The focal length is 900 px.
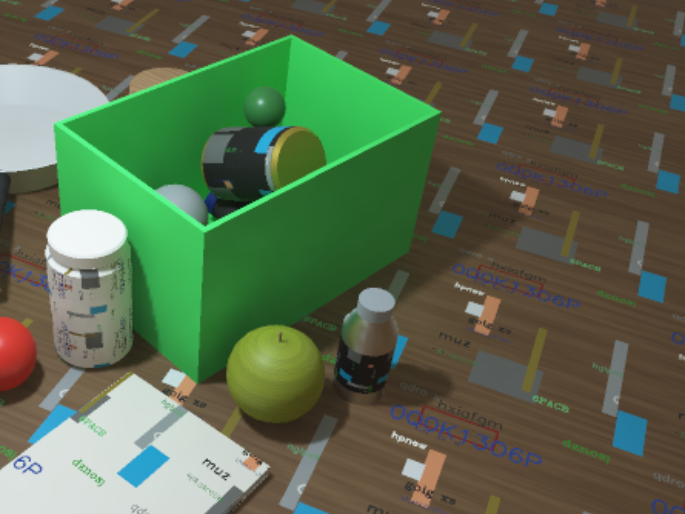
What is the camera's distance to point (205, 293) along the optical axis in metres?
0.727

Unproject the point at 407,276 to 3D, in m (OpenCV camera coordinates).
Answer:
(0.066, 0.020, 0.948)

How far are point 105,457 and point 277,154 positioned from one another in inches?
12.33

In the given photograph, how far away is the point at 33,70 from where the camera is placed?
1101 mm

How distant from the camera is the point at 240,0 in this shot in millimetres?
1430

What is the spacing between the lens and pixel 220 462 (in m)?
0.715

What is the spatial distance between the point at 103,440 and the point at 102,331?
0.315 feet

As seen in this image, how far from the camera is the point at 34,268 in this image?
0.879m

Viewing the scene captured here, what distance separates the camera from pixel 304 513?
2.303 feet

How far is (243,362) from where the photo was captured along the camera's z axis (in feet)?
2.395

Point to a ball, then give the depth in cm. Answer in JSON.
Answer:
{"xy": [263, 106], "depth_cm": 88.6}

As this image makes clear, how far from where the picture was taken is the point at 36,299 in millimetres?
845

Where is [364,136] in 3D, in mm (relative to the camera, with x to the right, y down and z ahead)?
(21, -125, 950)
